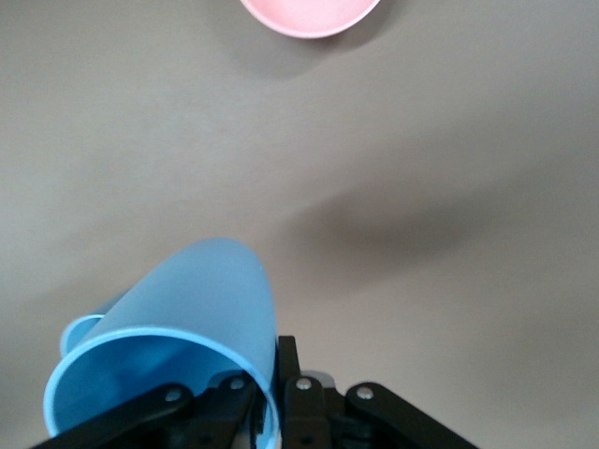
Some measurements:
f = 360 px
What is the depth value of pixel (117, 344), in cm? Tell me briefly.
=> The depth is 15.5cm.
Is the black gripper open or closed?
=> Closed
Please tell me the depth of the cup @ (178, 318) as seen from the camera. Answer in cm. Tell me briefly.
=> It's about 11.2cm away.
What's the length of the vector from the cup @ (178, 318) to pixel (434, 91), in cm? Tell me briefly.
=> I get 32.1cm.
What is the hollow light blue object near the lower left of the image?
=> A cup
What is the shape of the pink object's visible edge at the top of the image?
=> Curved, rounded
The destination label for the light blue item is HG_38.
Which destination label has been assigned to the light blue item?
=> HG_38
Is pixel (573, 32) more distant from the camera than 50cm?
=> No.
